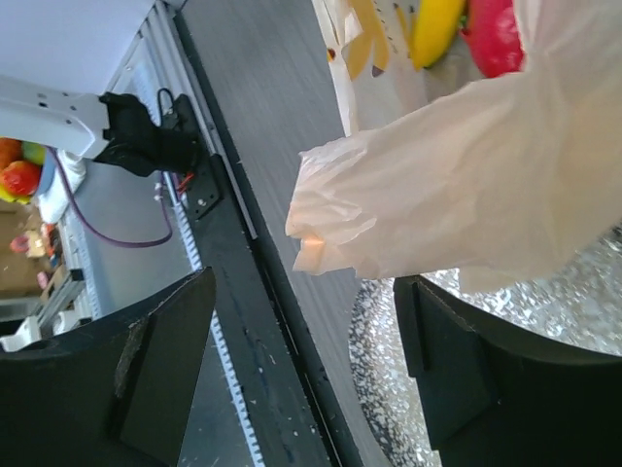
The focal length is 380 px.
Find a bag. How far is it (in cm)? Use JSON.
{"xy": [496, 180], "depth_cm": 15.5}
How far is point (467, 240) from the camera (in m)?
0.162
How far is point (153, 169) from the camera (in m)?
0.510
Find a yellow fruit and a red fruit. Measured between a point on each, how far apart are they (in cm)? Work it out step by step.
Yellow fruit: at (434, 29), depth ≈ 30.9 cm
Red fruit: at (20, 177), depth ≈ 82.6 cm
Offset in the image plane ≈ 74.2 cm
Depth offset = 82.6 - 30.9 = 51.7 cm
Distance = √(offset in the image plane² + depth offset²) = √(74.2² + 51.7²) = 90.4 cm
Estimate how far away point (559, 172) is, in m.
0.178
